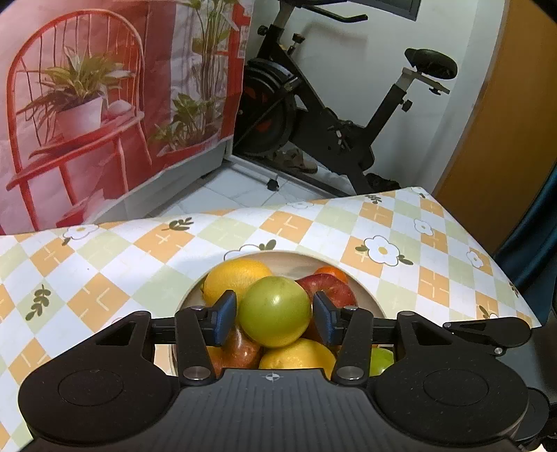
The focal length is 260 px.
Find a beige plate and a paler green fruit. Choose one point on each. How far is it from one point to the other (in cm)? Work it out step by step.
Beige plate: pixel (291, 264), depth ≈ 26.8 cm
Paler green fruit: pixel (275, 308), depth ≈ 15.0 cm
Gap across the image ≈ 2.2 cm
Depth gap = 26.8 - 15.0 = 11.8 cm
Straight-line distance = sqrt(gap across the image^2 + depth gap^2) = sqrt(2.2^2 + 11.8^2) = 12.0 cm
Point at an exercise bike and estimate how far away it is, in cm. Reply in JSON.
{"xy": [269, 120], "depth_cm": 112.6}
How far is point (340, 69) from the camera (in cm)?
107.9
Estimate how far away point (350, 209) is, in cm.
39.2
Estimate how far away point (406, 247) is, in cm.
34.6
